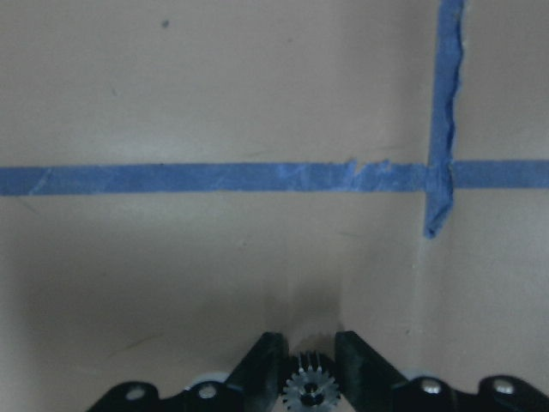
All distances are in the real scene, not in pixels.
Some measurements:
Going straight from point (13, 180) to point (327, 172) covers 109 mm.
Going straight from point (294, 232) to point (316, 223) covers 9 mm.
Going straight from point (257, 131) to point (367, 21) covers 50 mm.
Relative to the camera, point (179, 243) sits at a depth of 142 mm.
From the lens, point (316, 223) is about 141 mm away.
